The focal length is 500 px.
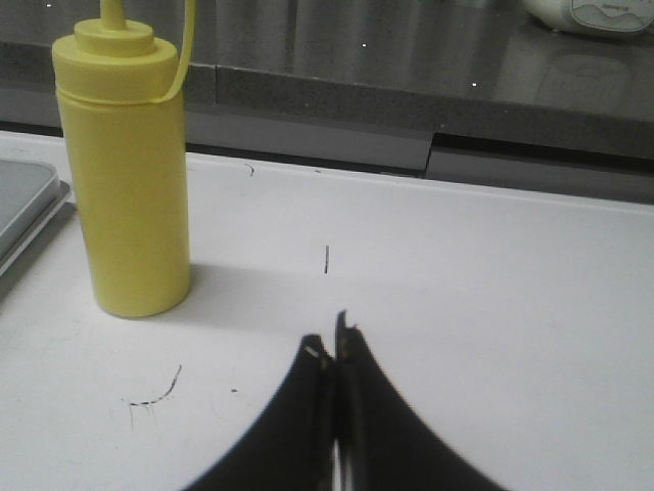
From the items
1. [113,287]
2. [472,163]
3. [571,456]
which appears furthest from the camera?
[472,163]

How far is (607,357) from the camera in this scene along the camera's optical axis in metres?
0.344

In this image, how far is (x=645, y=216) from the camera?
52.6cm

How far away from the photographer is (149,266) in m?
0.305

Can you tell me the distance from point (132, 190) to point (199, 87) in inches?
9.58

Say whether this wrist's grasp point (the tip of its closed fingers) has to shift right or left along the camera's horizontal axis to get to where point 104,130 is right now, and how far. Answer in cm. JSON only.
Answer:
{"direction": "left", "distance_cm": 11.1}

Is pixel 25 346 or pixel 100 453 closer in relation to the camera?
pixel 100 453

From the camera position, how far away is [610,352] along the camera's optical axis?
34.8 cm

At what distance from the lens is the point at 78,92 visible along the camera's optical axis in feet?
0.791

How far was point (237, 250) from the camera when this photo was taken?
39.9cm

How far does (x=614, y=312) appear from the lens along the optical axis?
0.386 m

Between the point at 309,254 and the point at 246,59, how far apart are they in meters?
0.226

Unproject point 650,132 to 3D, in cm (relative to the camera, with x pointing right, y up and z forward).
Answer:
(31.8, 9.8, 49.4)

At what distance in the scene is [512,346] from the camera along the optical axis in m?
0.342

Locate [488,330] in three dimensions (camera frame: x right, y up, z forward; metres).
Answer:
(0.115, -0.068, 0.353)

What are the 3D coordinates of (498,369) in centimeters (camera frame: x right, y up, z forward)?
(11.1, -8.7, 32.3)

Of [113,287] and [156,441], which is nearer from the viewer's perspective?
[156,441]

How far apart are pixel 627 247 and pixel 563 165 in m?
0.110

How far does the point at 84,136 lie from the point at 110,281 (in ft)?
0.311

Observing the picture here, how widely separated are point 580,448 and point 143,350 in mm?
255

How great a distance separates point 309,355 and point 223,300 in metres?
0.258

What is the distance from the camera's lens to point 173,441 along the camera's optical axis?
25.6 cm

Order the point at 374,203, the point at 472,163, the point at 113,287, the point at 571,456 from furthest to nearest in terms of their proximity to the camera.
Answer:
the point at 472,163, the point at 374,203, the point at 113,287, the point at 571,456

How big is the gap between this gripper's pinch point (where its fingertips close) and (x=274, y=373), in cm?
19.3

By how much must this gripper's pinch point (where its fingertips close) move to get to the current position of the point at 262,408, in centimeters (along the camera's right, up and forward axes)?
(-3.7, -6.4, 16.2)

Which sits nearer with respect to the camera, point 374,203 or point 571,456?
point 571,456

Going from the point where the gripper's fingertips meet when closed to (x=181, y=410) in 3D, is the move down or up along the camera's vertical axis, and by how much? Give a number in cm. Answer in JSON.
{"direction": "down", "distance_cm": 6.3}
